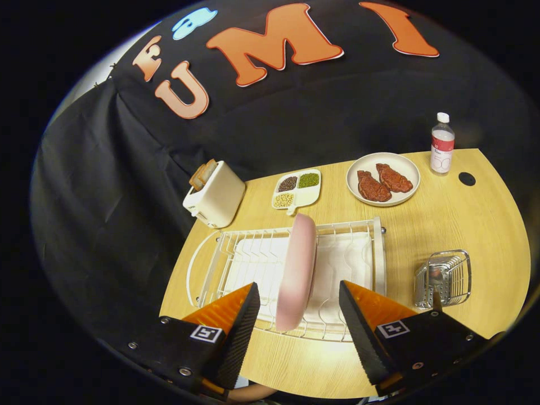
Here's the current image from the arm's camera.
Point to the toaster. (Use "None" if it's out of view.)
(214, 194)
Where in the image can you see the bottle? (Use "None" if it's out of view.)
(442, 144)
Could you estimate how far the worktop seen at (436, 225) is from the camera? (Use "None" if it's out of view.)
~25.7 cm
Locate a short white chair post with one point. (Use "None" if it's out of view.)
None
